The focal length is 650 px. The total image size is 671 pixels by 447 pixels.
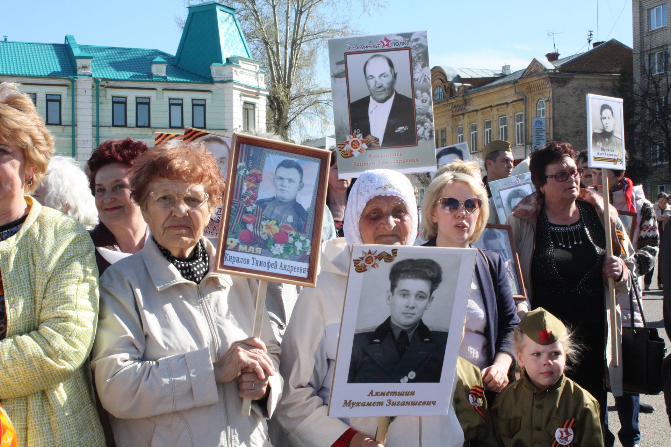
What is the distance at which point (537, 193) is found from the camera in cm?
468

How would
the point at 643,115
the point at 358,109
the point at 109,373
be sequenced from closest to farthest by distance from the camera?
the point at 109,373 < the point at 358,109 < the point at 643,115

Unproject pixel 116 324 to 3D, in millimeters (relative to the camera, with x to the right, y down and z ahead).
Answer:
(-784, 364, 2342)

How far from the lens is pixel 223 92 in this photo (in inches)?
1266

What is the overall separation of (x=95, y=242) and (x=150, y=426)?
58.2 inches

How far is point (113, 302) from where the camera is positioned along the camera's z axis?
7.89 feet

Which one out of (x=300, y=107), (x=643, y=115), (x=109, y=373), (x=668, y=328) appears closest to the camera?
(x=109, y=373)

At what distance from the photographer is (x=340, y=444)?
2496 mm

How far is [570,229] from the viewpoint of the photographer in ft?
14.7

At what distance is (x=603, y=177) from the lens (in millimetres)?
4406

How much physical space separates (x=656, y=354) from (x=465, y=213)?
176 cm

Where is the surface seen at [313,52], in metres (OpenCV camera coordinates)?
(-0.96, -7.55, 28.81)

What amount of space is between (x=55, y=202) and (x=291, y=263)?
227 centimetres

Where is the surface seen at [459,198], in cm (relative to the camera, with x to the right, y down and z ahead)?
(67, -13, 355)

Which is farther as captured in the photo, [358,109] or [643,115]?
[643,115]

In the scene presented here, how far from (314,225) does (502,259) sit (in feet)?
5.48

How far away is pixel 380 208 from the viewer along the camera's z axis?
2.87m

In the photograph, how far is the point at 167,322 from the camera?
7.93ft

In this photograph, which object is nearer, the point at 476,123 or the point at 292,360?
the point at 292,360

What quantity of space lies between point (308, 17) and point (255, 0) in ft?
7.75

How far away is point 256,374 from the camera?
7.84 ft

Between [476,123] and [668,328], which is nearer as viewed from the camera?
[668,328]

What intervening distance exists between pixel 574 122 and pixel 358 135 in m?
37.5
